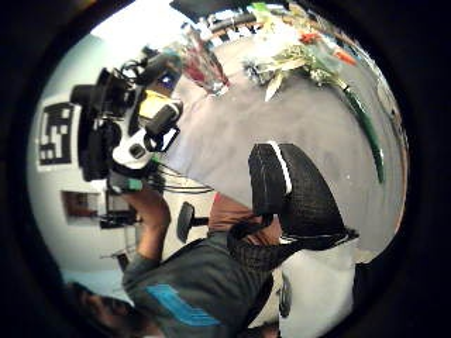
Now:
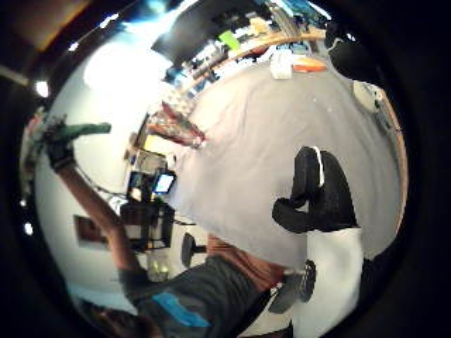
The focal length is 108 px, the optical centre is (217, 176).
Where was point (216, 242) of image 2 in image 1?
[222, 213]
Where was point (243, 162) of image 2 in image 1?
[286, 111]
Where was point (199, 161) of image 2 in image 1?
[217, 108]
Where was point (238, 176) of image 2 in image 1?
[282, 126]
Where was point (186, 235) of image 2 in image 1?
[185, 205]
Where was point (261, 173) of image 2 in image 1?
[312, 127]
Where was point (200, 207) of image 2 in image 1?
[219, 165]
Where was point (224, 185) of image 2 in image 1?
[260, 135]
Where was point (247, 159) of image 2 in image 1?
[292, 109]
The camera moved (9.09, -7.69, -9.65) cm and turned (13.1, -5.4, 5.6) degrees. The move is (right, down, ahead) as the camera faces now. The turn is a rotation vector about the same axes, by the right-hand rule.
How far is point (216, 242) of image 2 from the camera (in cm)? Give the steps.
Match in image 1: (222, 213)
Lens distortion: too large to triangulate
Estimated depth ≈ 46.6 cm
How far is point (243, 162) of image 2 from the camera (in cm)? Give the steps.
Match in image 1: (286, 111)
Lens distortion: too large to triangulate
Estimated depth ≈ 31.0 cm
